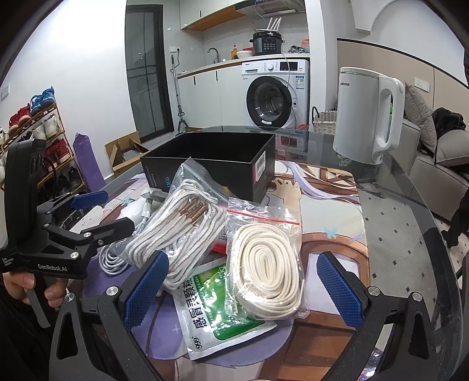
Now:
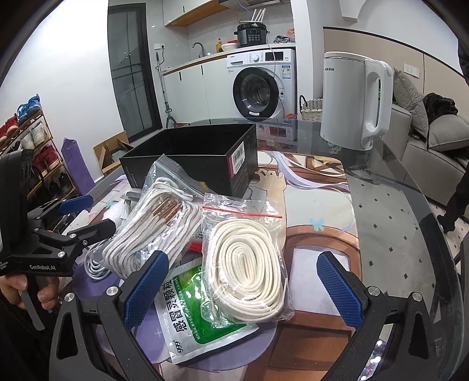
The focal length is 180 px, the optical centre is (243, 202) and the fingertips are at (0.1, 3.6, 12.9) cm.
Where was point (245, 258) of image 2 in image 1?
[267, 260]
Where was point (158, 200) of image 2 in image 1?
[185, 200]
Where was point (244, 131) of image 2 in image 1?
[265, 140]
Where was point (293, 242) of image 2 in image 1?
[308, 248]
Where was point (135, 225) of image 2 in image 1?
[162, 223]
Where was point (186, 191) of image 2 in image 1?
[211, 194]
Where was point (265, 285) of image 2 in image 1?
[284, 285]
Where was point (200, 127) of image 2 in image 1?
[222, 133]
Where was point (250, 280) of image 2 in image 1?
[270, 280]
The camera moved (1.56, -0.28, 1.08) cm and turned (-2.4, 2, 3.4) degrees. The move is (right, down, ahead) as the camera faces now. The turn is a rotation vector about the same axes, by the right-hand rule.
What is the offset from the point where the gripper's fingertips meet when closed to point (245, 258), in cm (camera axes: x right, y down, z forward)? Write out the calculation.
In image 1: (267, 260)
Lens distortion: small
Corrected for the turn = (267, 260) rotated by (2.4, -2, -3.4) degrees = (263, 250)
Shift in x = 263 - 245 = 18 px
Pixels from centre = 263 - 243 = 20 px
Depth = (focal length * move right - pixels from centre * move ahead) / shift = (180 * 1.56 - 20 * 1.08) / 18 = (280.8 - 21.6) / 18 = 259.2 / 18 = 14.4 cm
Right of the camera = (x - centre x) * depth / focal length = (245 - 243) * 14.4 / 180 = 0.2 cm
Down from the camera = (y - centre y) * depth / focal length = (258 - 202) * 14.4 / 180 = 4.5 cm
Offset = (right, down, depth) - fingertips = (0.2, 4.5, 14.4) - (0.1, 3.6, 12.9) = (0.1, 0.9, 1.5) cm
Between the fingers? maybe
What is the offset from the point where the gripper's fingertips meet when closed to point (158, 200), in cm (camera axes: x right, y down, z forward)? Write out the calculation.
In image 1: (185, 200)
Lens distortion: too large to triangulate
Depth ≈ 13.8 cm
Right of the camera ≈ -7.1 cm
Down from the camera ≈ -0.2 cm
Offset = (right, down, depth) - fingertips = (-7.1, -0.2, 13.8) - (0.1, 3.6, 12.9) = (-7.2, -3.8, 0.9) cm
Between the fingers? no
